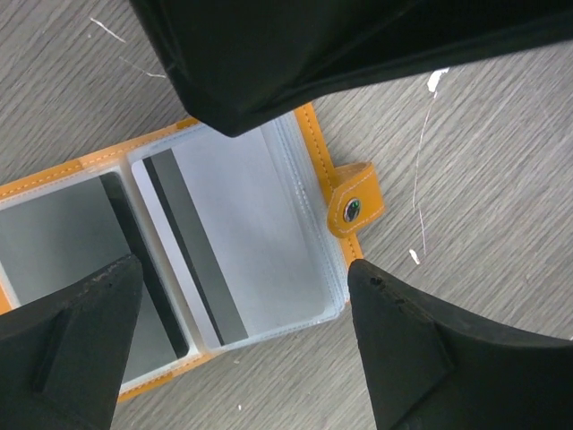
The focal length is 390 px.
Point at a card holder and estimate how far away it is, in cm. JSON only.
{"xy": [235, 212], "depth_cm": 15.5}
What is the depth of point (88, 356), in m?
0.10
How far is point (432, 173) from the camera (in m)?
0.18
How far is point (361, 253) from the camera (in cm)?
18.0
